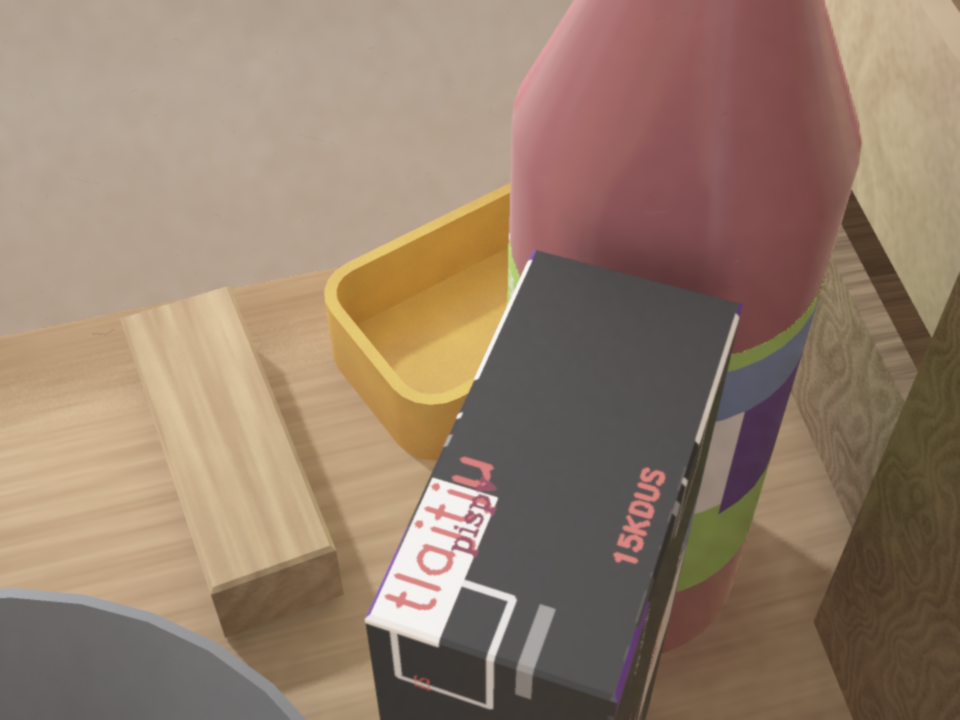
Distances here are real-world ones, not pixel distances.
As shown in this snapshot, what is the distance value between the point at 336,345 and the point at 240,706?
147 mm

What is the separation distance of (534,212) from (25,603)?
0.195 meters

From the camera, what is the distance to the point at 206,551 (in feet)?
1.328

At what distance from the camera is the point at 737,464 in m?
0.342

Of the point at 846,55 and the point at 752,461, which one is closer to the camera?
the point at 752,461

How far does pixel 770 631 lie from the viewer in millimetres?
422

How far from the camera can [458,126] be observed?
27.88 inches

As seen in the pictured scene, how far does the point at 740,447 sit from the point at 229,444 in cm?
17.3

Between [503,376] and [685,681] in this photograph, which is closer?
[503,376]

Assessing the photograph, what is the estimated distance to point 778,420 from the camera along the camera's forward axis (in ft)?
1.136

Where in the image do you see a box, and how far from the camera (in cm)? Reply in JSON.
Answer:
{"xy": [557, 506], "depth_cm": 22.8}

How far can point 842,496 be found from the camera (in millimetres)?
435

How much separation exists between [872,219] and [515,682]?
21.5 cm

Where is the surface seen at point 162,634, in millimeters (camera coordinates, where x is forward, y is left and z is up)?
(375, 89, -77)

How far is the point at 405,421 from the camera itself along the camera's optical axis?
449mm

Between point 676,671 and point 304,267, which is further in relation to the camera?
point 304,267

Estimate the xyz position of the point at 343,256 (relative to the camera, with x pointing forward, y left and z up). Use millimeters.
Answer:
(760, 77, 59)

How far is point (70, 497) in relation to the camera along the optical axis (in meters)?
0.454
